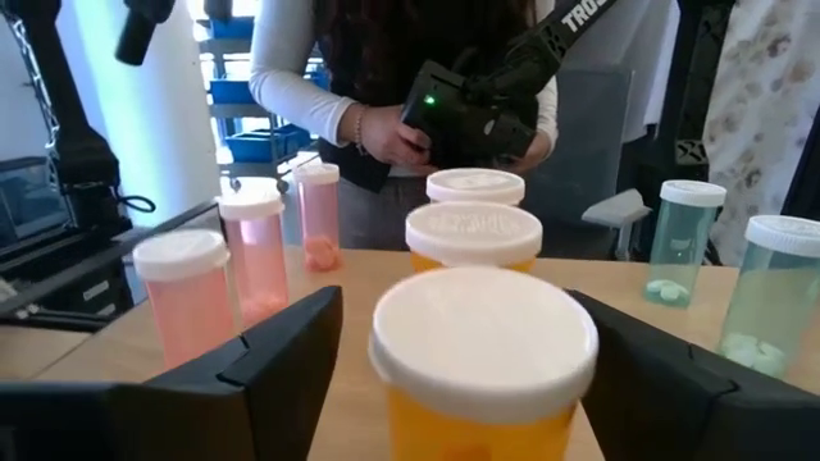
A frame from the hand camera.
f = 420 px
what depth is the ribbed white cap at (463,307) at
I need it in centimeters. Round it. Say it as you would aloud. eight centimetres
